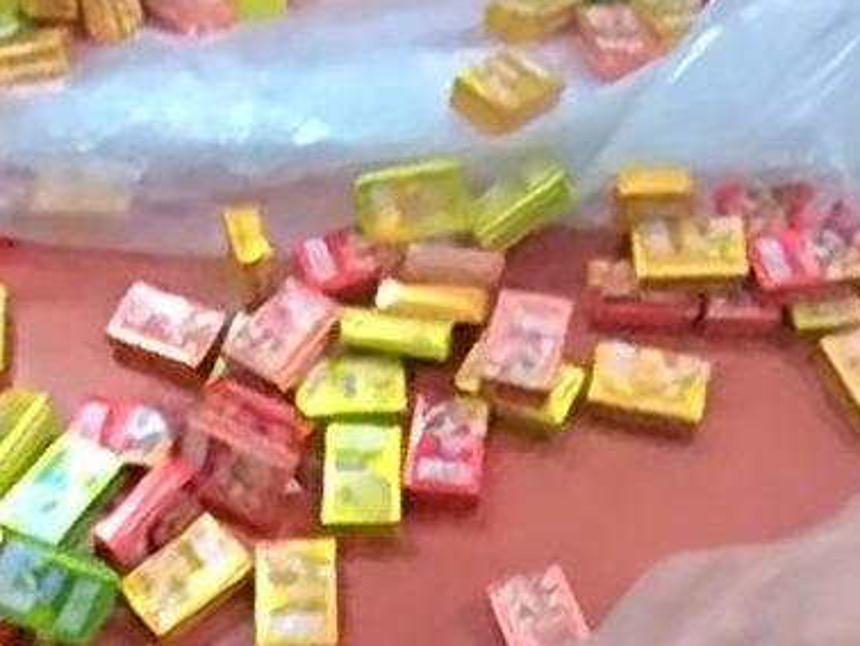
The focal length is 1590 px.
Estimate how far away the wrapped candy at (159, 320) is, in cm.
37.5
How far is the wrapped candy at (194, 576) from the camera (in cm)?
33.5
